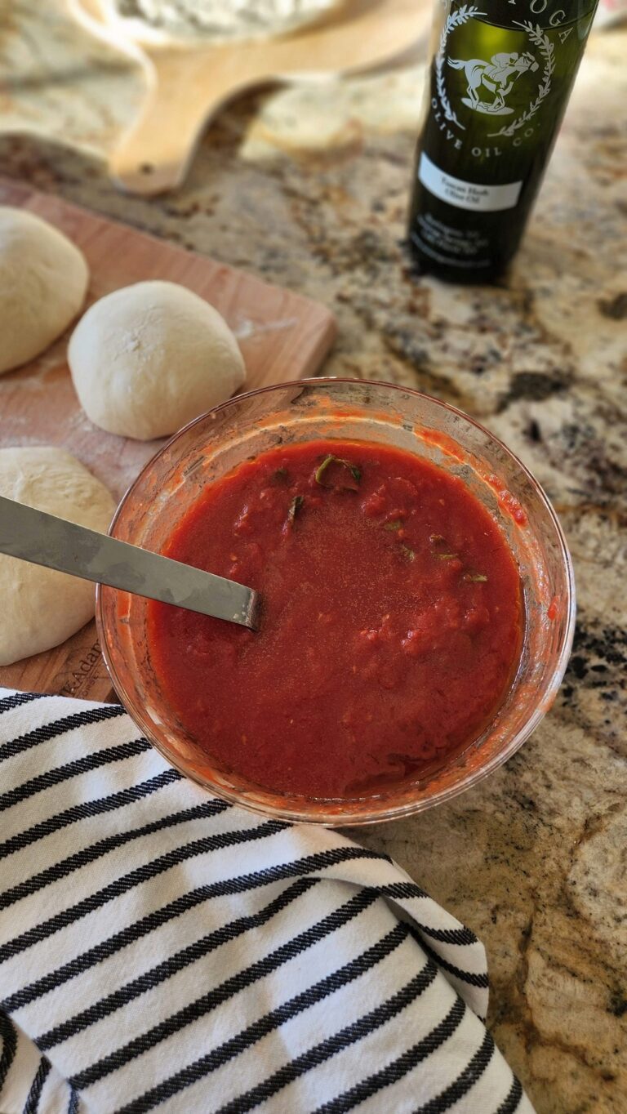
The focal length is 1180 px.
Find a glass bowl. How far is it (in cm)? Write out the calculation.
Position in the image: (376, 425)
Opposite edges: (113, 532), (574, 609)
Size in pixels = sqrt((574 - 113)**2 + (609 - 532)**2) = 467 px
True size ~ 21.0 cm
Depth = focal length * true size / size in pixels = 1180 * 21.0 / 467 = 53.1 cm
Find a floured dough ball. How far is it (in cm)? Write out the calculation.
Position in the image: (153, 358)
Opposite edges: (73, 372), (237, 348)
Size in pixels = sqrt((237 - 73)**2 + (372 - 348)**2) = 166 px
True size ~ 8.1 cm
Depth = focal length * true size / size in pixels = 1180 * 8.1 / 166 = 57.6 cm
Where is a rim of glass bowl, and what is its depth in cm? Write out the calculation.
Position in the image: (387, 807)
Opposite edges: (103, 643), (574, 633)
Size in pixels = sqrt((574 - 103)**2 + (643 - 633)**2) = 471 px
True size ~ 18.6 cm
Depth = focal length * true size / size in pixels = 1180 * 18.6 / 471 = 46.6 cm
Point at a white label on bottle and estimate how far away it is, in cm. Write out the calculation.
Position in the image: (467, 189)
Opposite edges: (418, 175), (514, 204)
Size in pixels = sqrt((514 - 418)**2 + (204 - 175)**2) = 100 px
True size ~ 5.1 cm
Depth = focal length * true size / size in pixels = 1180 * 5.1 / 100 = 60.2 cm
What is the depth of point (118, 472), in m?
0.585
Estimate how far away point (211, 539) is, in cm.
52.0
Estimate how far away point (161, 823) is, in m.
0.485
